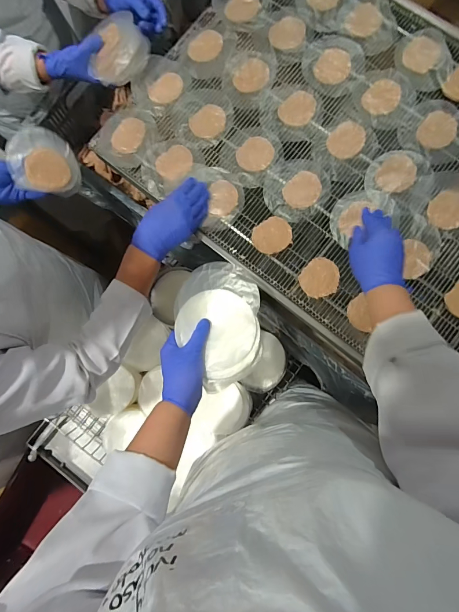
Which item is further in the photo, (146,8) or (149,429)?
(146,8)

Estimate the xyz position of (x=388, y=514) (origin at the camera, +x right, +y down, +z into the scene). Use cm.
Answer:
(9.9, 13.0, 20.1)

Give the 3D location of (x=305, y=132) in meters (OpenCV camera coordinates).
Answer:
(0.146, -0.332, 0.617)

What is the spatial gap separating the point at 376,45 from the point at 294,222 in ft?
1.282

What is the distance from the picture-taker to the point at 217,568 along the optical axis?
0.165 metres

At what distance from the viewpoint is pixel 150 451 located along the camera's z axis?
0.395m

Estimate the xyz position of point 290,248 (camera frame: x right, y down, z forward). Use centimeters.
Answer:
(11.2, -10.4, 59.1)

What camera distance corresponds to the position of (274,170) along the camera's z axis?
1.997 ft

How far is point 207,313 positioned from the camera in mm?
500

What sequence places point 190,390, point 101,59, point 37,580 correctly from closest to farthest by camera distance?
1. point 37,580
2. point 190,390
3. point 101,59

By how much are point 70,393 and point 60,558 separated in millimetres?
212

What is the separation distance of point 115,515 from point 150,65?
2.537 ft

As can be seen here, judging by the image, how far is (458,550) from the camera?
17.7cm

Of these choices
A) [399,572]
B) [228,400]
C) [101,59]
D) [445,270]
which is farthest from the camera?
[228,400]

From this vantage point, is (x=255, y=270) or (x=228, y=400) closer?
(x=255, y=270)

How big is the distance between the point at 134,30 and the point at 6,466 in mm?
1190

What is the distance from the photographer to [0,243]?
1.607ft

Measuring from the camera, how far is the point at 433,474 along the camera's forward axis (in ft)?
0.964

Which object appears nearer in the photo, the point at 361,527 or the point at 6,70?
the point at 361,527

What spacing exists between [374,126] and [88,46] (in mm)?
570

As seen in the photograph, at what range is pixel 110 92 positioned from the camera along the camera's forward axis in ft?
2.932

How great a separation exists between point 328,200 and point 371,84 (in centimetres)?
24.5

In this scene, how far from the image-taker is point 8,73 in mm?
649
